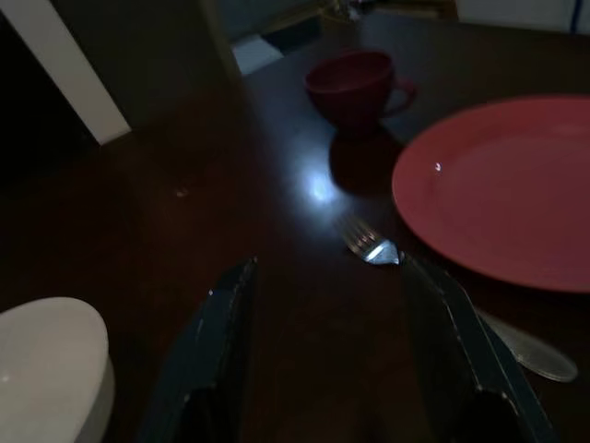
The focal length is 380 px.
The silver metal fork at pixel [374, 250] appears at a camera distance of 0.29 m.
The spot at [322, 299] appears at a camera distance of 0.28 m.
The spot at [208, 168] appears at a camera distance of 0.49 m.
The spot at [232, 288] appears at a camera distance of 0.09 m.
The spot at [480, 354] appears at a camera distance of 0.07 m.
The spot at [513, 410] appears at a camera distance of 0.06 m.
